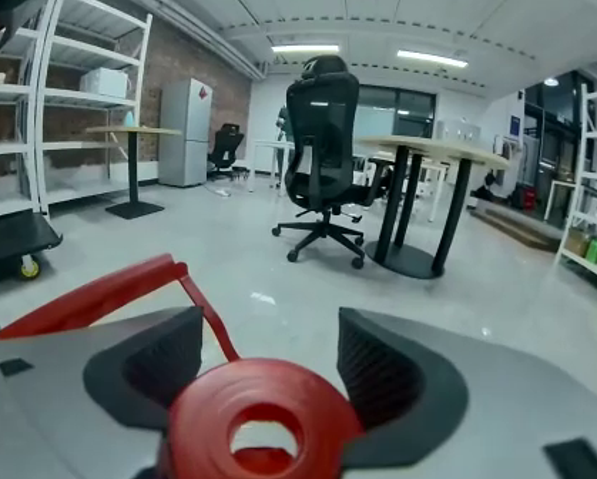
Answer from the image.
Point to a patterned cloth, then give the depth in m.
I can't spot any patterned cloth.
Which is the closer of the two, the point at column 331, row 16 or the point at column 131, row 211?
The point at column 131, row 211
Locate a round table and estimate the distance from the camera (m).
column 435, row 148, 0.9 m
